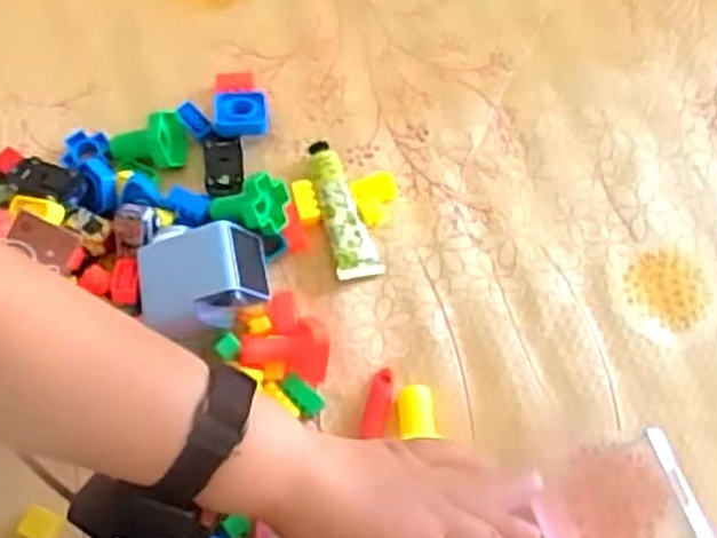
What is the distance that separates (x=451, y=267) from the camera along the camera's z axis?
62.2cm

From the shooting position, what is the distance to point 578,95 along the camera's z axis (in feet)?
2.252

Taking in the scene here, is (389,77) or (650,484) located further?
(389,77)

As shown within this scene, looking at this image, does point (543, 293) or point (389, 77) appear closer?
point (543, 293)

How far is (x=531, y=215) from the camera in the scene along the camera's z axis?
0.642 metres

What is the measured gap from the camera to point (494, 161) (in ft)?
2.168

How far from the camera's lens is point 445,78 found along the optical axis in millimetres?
692

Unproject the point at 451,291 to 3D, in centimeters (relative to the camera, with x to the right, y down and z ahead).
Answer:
(6.9, 1.7, 61.5)

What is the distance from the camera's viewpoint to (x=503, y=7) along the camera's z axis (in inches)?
28.37

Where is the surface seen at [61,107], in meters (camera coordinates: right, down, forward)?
(-0.250, -0.136, 0.678)

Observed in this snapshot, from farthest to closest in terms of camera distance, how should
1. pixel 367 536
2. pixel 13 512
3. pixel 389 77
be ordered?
pixel 389 77
pixel 13 512
pixel 367 536

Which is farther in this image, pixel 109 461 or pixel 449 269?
pixel 449 269

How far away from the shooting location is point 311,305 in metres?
0.609

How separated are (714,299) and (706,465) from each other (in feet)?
0.402

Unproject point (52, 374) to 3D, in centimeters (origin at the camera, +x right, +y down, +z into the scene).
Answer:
(-13.2, 4.6, 34.7)

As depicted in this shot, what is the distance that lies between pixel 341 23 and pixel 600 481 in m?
0.427

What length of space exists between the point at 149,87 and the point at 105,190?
4.81 inches

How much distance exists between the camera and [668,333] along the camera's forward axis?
2.002 ft

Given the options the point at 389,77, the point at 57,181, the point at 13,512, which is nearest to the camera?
the point at 13,512

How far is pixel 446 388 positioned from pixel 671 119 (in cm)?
29.6

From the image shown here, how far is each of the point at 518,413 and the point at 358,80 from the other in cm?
30.1

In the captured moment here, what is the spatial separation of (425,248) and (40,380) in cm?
34.6

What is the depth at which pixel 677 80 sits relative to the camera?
0.694 m
